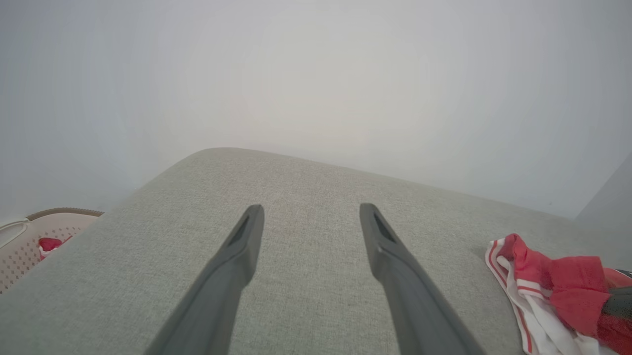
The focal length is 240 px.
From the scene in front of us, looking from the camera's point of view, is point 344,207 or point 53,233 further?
point 53,233

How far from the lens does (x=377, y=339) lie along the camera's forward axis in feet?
0.635

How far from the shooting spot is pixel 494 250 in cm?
26.9

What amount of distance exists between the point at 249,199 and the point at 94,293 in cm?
17.5

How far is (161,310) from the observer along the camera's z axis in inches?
7.73

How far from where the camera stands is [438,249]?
10.68 inches

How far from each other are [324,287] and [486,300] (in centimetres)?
15.5

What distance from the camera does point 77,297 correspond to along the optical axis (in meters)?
0.197

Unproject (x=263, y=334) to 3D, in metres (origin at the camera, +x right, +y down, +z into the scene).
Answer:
(-0.040, 0.130, 0.191)

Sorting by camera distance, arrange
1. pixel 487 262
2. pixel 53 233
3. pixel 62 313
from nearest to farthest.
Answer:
pixel 62 313, pixel 487 262, pixel 53 233

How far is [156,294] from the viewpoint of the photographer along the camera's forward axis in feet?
0.679

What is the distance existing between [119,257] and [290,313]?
0.587ft

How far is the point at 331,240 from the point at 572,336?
0.779ft

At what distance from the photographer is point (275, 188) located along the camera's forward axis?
350mm

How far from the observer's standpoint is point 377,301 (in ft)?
0.712

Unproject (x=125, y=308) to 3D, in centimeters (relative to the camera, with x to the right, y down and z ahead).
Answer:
(-15.7, 11.4, 19.4)

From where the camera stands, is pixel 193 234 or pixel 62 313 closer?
pixel 62 313

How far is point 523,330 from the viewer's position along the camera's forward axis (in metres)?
0.204

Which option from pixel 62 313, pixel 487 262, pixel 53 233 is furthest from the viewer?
pixel 53 233

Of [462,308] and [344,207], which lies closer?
[462,308]

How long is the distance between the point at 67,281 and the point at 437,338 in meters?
0.305

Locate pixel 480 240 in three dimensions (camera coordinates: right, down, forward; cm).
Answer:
(20.0, 8.4, 28.8)

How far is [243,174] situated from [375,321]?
26.9 centimetres
